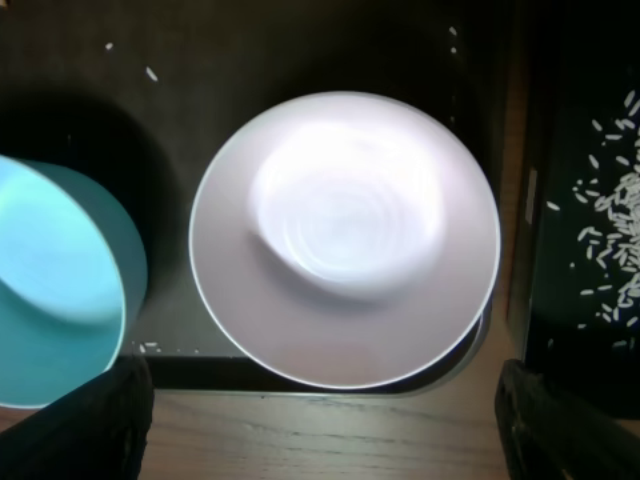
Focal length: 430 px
Prompt: Which side of the frame should the black tray at column 19, row 86 be slid toward to align with the gripper?
Response: right

Prompt: With a forward move of 30 cm, do the fingertips end up beyond where they'd be level with the black tray at column 19, row 86?
Response: Yes.

Prompt: Tell me whether the light-blue bowl at column 22, row 271 needs to go down or up in the image to reach the black tray at column 19, row 86.
Response: up

Prompt: Need to move the gripper away from the light-blue bowl at column 22, row 271 — which way sideways should it go?
Response: right

Prompt: Would the gripper's fingertips be short of the light-blue bowl at column 22, row 271 after a 5.6 cm push forward?
Response: Yes.

